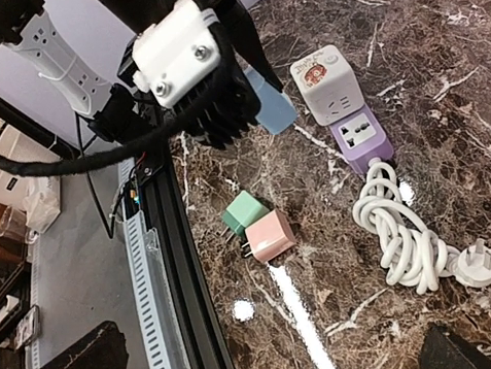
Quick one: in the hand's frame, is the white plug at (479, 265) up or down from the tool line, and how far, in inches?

It's 3.0 in down in the gripper's frame.

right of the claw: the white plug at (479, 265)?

Yes

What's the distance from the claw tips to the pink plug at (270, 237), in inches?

Around 10.6 in to the pink plug at (270, 237).

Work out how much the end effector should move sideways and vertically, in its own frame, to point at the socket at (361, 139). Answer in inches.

To line the gripper up with the socket at (361, 139) in its own frame, it should move 3.5 in right and 1.5 in down.

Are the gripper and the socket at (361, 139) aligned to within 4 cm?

No

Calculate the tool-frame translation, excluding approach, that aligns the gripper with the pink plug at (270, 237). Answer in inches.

The gripper should go 0.2 in left and 5.2 in down.

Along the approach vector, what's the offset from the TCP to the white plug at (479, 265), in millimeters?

113 mm from the fingertips.

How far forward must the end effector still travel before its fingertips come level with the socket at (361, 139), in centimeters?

Approx. 27.1 cm.

